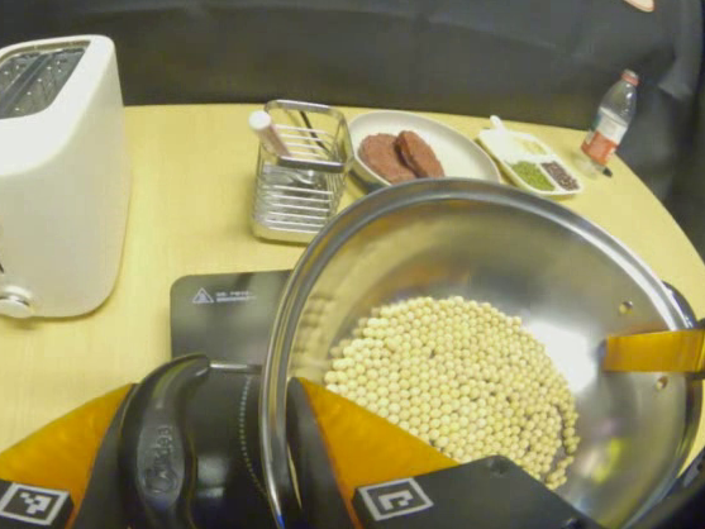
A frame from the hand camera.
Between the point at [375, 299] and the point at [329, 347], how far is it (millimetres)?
Roughly 47mm.

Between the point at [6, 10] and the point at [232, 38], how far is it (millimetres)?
Roughly 310mm.

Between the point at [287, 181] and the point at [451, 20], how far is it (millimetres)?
Roughly 447mm.

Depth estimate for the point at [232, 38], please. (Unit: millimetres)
Roughly 437mm.

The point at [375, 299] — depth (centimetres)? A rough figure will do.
Roughly 24cm.

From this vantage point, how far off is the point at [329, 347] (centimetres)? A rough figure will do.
Roughly 21cm.

